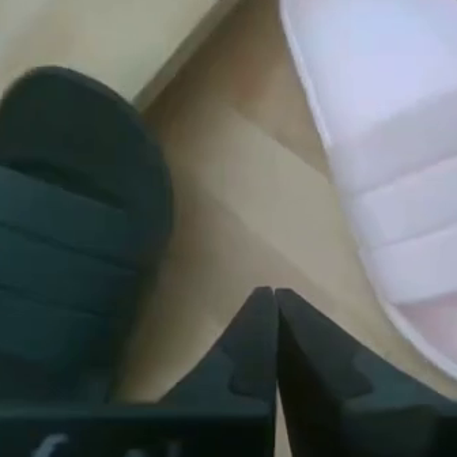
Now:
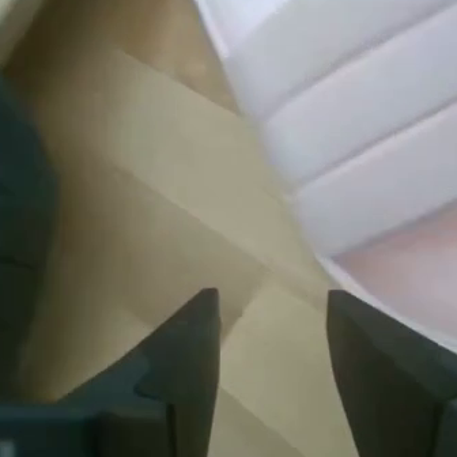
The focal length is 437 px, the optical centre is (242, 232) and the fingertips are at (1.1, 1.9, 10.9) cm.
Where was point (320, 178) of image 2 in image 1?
[395, 245]
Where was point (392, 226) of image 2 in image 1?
[446, 290]
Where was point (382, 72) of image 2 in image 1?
[455, 177]
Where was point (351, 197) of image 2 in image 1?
[417, 263]
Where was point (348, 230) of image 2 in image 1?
[412, 288]
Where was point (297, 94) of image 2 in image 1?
[387, 182]
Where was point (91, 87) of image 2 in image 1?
[204, 134]
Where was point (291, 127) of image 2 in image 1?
[379, 204]
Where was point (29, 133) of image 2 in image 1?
[160, 173]
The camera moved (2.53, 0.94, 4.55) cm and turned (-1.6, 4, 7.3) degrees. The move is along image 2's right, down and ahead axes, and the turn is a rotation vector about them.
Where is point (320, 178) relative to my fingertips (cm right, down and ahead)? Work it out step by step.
Same point in image 1: (395, 245)
Lens distortion: small
Without the rotation = (395, 245) rotated by (1.6, -4, -7.3) degrees = (361, 215)
Parallax in x = 361 - 320 = 41 px
Pixels from centre = 361 - 242 = 119 px
Depth = (focal length * move right - pixels from centre * move ahead) / parallax = (437 * 2.53 - 119 * 4.55) / 41 = (1105.61 - 541.45) / 41 = 564.16 / 41 = 13.8 cm
Right of the camera = (x - centre x) * depth / focal length = (320 - 242) * 13.8 / 437 = 2.5 cm
Down from the camera = (y - centre y) * depth / focal length = (178 - 232) * 13.8 / 437 = -1.7 cm
Offset = (right, down, depth) - fingertips = (2.5, -1.7, 13.8) - (1.1, 1.9, 10.9) = (1.4, -3.6, 2.9) cm
Would closing now pinch that exact spot? no
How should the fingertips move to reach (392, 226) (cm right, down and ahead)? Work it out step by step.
Same point in image 1: (446, 290)
Lens distortion: small
Without the rotation = (446, 290) rotated by (1.6, -4, -7.3) degrees = (414, 253)
Parallax in y = 253 - 226 = 27 px
Pixels from centre = 253 - 232 = 21 px
Depth = (focal length * move down - pixels from centre * move ahead) / parallax = (437 * 0.94 - 21 * 4.55) / 27 = (410.78 - 95.55) / 27 = 315.23 / 27 = 11.7 cm
Right of the camera = (x - centre x) * depth / focal length = (392 - 242) * 11.7 / 437 = 4.0 cm
Down from the camera = (y - centre y) * depth / focal length = (226 - 232) * 11.7 / 437 = -0.2 cm
Offset = (right, down, depth) - fingertips = (4.0, -0.2, 11.7) - (1.1, 1.9, 10.9) = (2.9, -2.1, 0.8) cm
Would closing now pinch that exact spot? maybe
